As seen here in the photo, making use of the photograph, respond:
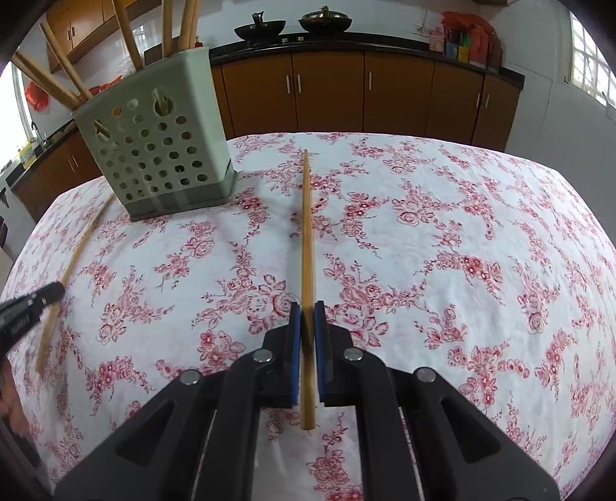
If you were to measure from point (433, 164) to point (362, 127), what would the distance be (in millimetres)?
1171

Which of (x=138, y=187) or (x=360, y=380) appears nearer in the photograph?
(x=360, y=380)

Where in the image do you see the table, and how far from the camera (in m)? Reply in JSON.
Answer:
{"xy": [462, 251], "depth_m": 0.159}

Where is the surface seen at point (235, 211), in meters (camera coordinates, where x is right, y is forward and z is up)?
(-0.064, 0.201, 0.035)

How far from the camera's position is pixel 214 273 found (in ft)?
0.517

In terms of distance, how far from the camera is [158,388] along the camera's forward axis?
10.4 cm

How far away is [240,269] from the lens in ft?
0.522

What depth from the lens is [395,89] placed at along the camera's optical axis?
1.018 m

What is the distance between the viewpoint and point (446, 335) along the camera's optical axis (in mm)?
118

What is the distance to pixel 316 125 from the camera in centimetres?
122.0

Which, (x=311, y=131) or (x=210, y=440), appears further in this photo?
(x=311, y=131)

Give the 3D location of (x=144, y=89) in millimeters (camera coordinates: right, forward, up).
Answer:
(-119, 111, 118)

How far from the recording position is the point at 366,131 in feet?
4.087

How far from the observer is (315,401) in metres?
0.102

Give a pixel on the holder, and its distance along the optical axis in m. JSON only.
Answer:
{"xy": [162, 143], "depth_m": 0.153}

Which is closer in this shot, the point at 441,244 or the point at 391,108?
the point at 441,244

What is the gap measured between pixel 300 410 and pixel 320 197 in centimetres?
16.7

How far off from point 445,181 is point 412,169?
0.040 metres

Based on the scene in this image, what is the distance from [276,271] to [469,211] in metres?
0.189
